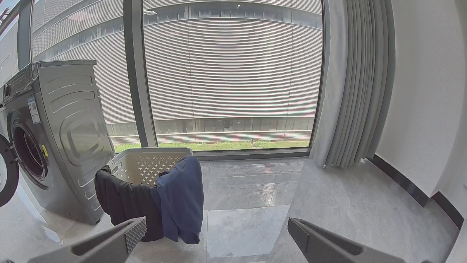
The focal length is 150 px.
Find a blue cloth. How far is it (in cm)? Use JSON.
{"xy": [178, 197], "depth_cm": 48.6}
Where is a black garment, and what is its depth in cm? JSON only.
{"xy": [123, 200], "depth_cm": 50.8}
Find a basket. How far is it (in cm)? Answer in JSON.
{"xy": [137, 165], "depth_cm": 76.0}
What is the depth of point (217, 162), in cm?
126.3
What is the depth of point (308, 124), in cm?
125.5
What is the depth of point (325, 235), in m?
0.064
